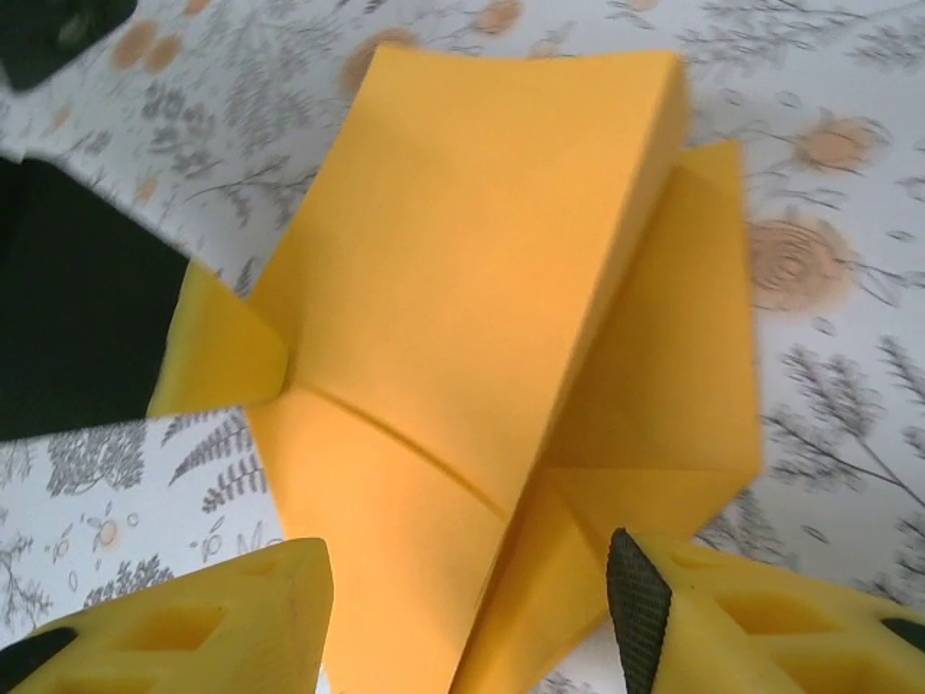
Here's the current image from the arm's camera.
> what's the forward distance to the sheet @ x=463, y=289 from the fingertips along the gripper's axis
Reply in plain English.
For the fingertips to be even with the sheet @ x=463, y=289, the arm must advance 0.062 meters.
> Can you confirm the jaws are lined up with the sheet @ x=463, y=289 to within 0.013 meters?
Nope.
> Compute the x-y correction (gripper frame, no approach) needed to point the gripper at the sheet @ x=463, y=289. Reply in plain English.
Aligning the claw with the sheet @ x=463, y=289 in the end effector's frame takes 0.002 meters left and 0.026 meters up.
